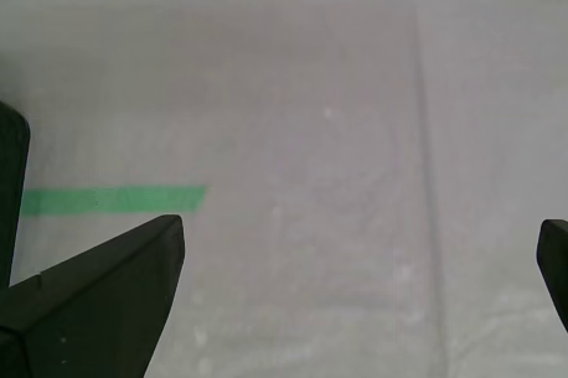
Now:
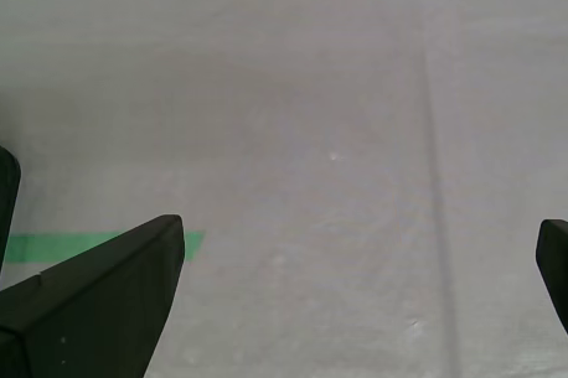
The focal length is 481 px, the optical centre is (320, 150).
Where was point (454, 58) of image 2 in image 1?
[445, 17]
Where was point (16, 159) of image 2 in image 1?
[25, 118]
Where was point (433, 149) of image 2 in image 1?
[423, 106]
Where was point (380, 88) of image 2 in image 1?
[372, 47]
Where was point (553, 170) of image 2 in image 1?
[537, 125]
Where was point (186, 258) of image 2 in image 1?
[190, 210]
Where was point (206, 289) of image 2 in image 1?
[210, 238]
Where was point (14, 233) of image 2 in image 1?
[27, 189]
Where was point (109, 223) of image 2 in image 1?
[117, 178]
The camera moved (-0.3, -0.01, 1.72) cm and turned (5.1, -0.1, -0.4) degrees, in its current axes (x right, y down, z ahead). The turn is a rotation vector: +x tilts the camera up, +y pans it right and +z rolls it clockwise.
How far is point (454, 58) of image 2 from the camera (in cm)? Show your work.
Match in image 1: (445, 17)
Lens distortion: small
Corrected for the turn = (445, 17) rotated by (-5.1, 0.1, 0.4) degrees = (444, 63)
Disparity in x = 444 - 454 = -10 px
Pixels from centre = 444 - 320 = 124 px
Depth = (focal length × move right - pixels from centre × move ahead) / disparity = (481 × (-0.3) - 124 × 1.72) / (-10) = (-144.3 - 213.28) / (-10) = -357.58 / (-10) = 35.8 cm
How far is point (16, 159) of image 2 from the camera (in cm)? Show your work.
Match in image 1: (25, 118)
Lens distortion: small
Corrected for the turn = (25, 118) rotated by (-5.1, 0.1, 0.4) degrees = (27, 159)
Disparity in x = 27 - 16 = 11 px
Pixels from centre = 27 - 320 = -293 px
Depth = (focal length × move right - pixels from centre × move ahead) / disparity = (481 × (-0.3) - (-293) × 1.72) / 11 = (-144.3 - (-503.96)) / 11 = 359.66 / 11 = 32.7 cm
